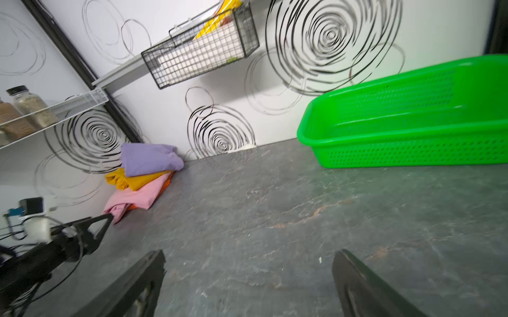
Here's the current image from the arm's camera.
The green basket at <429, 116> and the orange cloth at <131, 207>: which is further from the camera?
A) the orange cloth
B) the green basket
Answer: A
